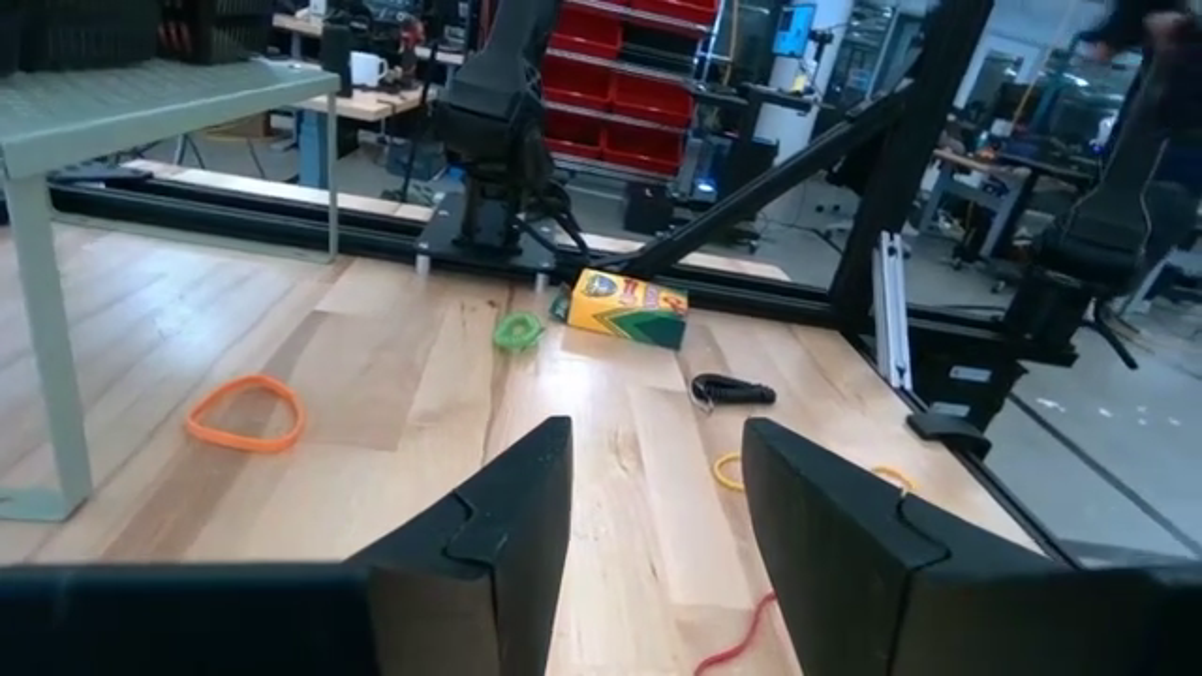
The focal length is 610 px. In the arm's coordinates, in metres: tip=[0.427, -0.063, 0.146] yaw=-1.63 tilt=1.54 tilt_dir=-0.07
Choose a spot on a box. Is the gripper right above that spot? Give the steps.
Box: at (628, 308)
Where the gripper would land: below the picture
Gap right in the picture ≈ 0.024 m
Gap up in the picture ≈ 0.378 m
Picture right, in the arm's axes = (cos(yaw), sin(yaw)) = (cos(-1.63), sin(-1.63)) = (-0.059, -0.998)
Picture up, in the arm's axes = (-sin(yaw), cos(yaw)) = (0.998, -0.059)
Move = gap right * picture right + gap up * picture up = 0.024 * (-0.059, -0.998) + 0.378 * (0.998, -0.059) = (0.376, -0.046) m
Goal = tip + move = (0.427, -0.063) + (0.376, -0.046) = (0.803, -0.109) m
Length of the move = sqrt(0.376^2 + (-0.046)^2) = 0.379 m
Lined up (within 0.02 m)? 0.379 >= 0.02, so no
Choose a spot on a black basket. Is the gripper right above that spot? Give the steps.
Black basket: at (215, 30)
Where the gripper would land: below the picture
Gap right in the picture ≈ -0.268 m
Gap up in the picture ≈ 0.327 m
Picture right, in the arm's axes = (cos(yaw), sin(yaw)) = (cos(-1.63), sin(-1.63)) = (-0.059, -0.998)
Picture up, in the arm's axes = (-sin(yaw), cos(yaw)) = (0.998, -0.059)
Move = gap right * picture right + gap up * picture up = -0.268 * (-0.059, -0.998) + 0.327 * (0.998, -0.059) = (0.342, 0.248) m
Goal = tip + move = (0.427, -0.063) + (0.342, 0.248) = (0.769, 0.185) m
Length of the move = sqrt(0.342^2 + 0.248^2) = 0.422 m
Lined up (within 0.02 m)? 0.422 >= 0.02, so no
